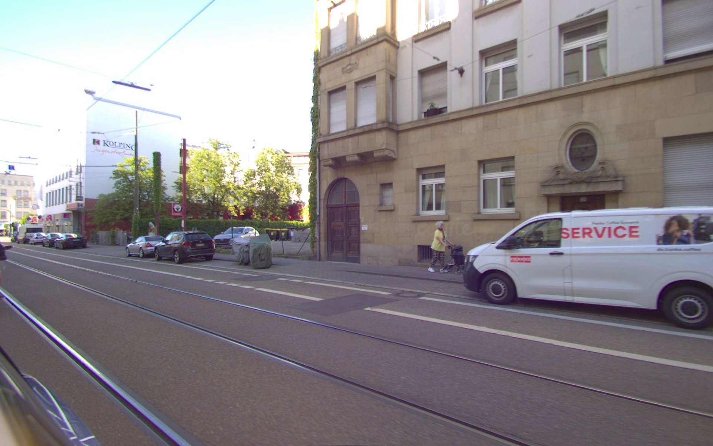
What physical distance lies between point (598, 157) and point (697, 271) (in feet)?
17.4

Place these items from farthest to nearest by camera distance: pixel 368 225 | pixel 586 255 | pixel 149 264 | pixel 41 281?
1. pixel 149 264
2. pixel 368 225
3. pixel 41 281
4. pixel 586 255

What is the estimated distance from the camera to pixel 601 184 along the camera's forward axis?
9.80m

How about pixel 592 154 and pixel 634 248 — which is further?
pixel 592 154

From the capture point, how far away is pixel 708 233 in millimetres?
5827

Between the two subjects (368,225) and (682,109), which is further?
(368,225)

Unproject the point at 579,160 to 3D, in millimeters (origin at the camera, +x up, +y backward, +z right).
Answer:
(1725, -10679, 6575)

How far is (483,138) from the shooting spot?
478 inches

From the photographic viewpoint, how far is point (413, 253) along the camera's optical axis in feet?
45.5

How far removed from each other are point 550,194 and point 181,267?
49.4 feet

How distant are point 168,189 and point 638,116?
173 feet

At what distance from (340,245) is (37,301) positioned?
10.9m

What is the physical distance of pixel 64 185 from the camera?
1987 inches

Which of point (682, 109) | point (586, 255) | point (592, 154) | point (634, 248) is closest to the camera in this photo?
point (634, 248)

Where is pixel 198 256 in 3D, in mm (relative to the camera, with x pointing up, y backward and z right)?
(-1657, -18146, -7486)

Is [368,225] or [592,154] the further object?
[368,225]

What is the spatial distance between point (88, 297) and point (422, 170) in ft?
35.9

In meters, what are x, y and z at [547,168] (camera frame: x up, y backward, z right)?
(1.53, -10.88, 5.77)

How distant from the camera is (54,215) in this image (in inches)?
2145

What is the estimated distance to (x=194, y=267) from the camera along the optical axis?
54.9 feet

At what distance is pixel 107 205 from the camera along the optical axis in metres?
40.3

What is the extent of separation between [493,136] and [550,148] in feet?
5.78

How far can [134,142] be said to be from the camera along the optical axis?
48001 mm
